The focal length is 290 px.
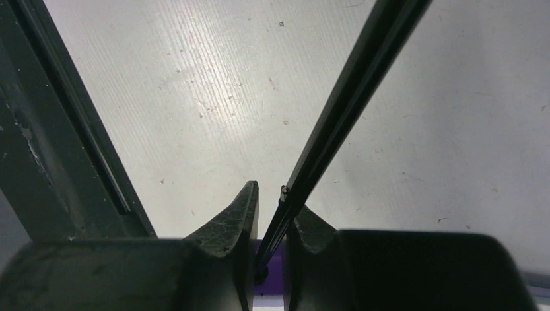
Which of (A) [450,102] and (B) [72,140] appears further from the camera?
(B) [72,140]

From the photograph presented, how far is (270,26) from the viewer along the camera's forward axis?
269mm

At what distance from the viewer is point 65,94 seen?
0.31m

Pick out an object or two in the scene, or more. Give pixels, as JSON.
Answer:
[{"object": "small lavender handle", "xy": [267, 292]}]

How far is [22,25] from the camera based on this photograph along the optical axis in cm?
29.9

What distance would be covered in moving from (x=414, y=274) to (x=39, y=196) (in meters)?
0.44

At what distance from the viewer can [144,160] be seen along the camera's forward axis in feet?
1.05

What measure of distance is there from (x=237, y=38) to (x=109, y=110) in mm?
163

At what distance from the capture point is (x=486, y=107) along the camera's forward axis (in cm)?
26.2

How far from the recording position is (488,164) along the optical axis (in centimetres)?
27.5

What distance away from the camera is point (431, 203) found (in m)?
0.29

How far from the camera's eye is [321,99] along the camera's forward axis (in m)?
0.28

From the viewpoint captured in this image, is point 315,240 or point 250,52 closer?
point 315,240

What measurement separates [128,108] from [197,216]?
141 mm

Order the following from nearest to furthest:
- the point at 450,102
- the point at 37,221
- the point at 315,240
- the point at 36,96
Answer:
1. the point at 315,240
2. the point at 450,102
3. the point at 36,96
4. the point at 37,221

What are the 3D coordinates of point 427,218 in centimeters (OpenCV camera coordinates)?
(15.9, 6.5, 29.6)

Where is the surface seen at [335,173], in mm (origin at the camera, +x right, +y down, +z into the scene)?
(63, 18, 297)

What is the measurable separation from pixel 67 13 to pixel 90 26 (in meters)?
0.03
